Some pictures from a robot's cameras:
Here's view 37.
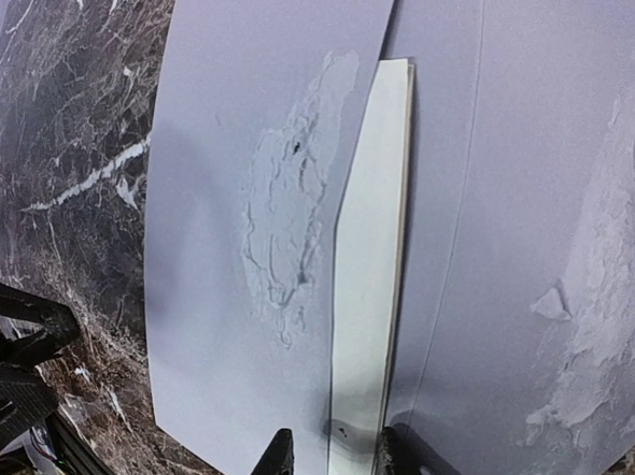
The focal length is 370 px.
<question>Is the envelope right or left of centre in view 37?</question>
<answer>left</answer>
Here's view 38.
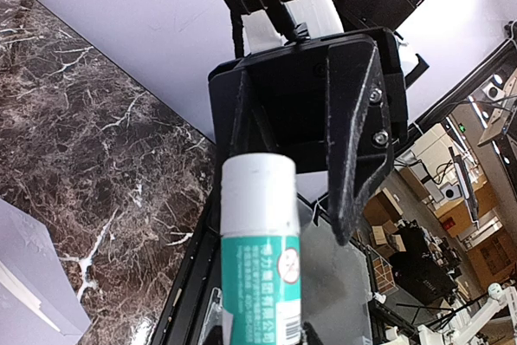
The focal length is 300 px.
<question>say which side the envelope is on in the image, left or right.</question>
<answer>left</answer>
